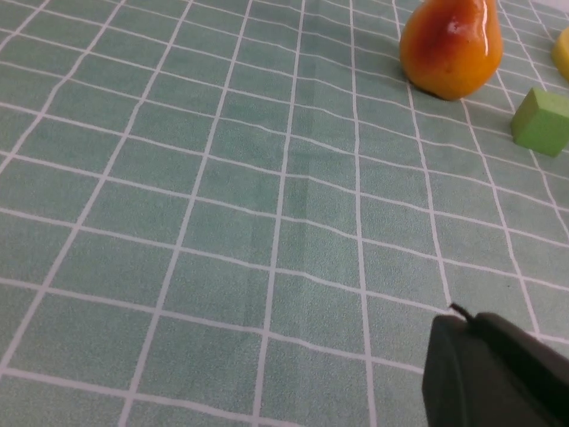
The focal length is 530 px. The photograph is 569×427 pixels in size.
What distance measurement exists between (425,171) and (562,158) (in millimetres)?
137

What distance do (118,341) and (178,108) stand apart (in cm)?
16.8

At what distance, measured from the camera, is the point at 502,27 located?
1.952 ft

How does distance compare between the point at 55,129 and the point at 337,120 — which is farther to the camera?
the point at 337,120

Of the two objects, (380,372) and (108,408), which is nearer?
(108,408)

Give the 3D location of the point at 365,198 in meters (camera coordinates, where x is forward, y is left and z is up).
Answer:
(0.316, -0.047, 0.009)

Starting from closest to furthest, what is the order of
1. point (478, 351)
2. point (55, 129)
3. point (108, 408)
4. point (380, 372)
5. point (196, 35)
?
point (478, 351) < point (108, 408) < point (380, 372) < point (55, 129) < point (196, 35)

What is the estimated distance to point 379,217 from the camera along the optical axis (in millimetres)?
306

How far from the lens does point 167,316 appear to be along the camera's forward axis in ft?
0.717

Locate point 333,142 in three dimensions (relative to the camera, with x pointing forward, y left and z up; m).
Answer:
(0.348, -0.031, 0.046)

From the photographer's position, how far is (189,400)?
0.196 meters

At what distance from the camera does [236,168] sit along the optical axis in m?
0.301

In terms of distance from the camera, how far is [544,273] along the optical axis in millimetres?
313

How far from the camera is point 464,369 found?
0.095 metres

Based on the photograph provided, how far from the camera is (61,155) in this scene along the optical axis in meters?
0.269

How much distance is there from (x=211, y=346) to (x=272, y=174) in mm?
121

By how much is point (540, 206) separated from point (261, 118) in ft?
0.630

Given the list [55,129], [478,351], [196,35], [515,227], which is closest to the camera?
[478,351]

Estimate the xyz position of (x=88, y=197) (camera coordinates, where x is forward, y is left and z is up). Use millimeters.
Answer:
(253, 94, 8)

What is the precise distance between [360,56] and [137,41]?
0.596 feet

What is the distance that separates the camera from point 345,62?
1.424 feet

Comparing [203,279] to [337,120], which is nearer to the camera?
[203,279]
